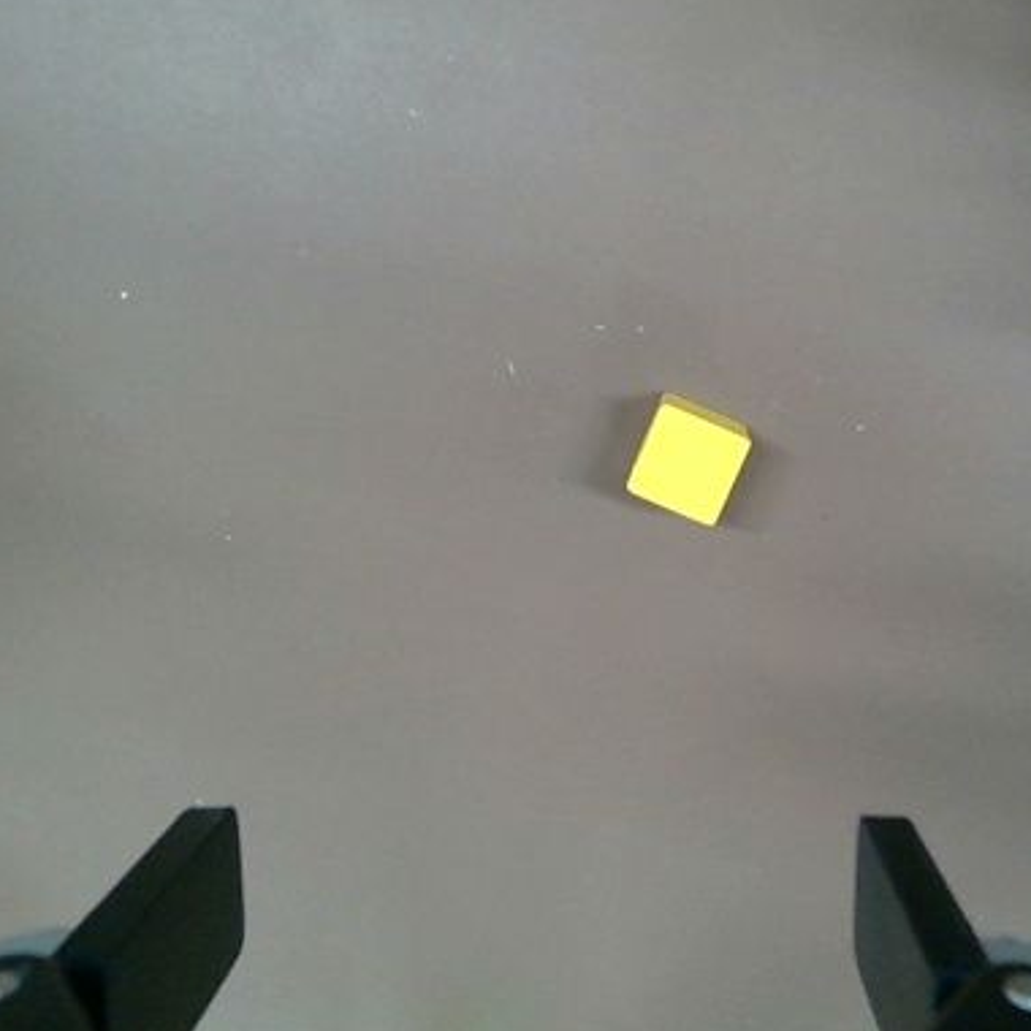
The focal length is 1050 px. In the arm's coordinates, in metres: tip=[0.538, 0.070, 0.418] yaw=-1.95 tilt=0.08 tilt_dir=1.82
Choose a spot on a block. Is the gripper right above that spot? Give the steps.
Block: pixel (685, 462)
Spot straight below the gripper: (649, 451)
Error right in the image: about 0.019 m
Error up in the image: about -0.007 m
Image right, in the arm's axes = (cos(yaw), sin(yaw)) = (cos(-1.95), sin(-1.95)) = (-0.370, -0.929)
Image up, in the arm's axes = (-sin(yaw), cos(yaw)) = (0.929, -0.370)
Move = error right * image right + error up * image up = 0.019 * (-0.370, -0.929) + (-0.007) * (0.929, -0.370) = (-0.014, -0.015) m
Target = tip + move = (0.538, 0.070) + (-0.014, -0.015) = (0.524, 0.055) m
Length of the move = sqrt((-0.014)^2 + (-0.015)^2) = 0.021 m
Lined up (within 0.02 m)? 0.021 >= 0.02, so no
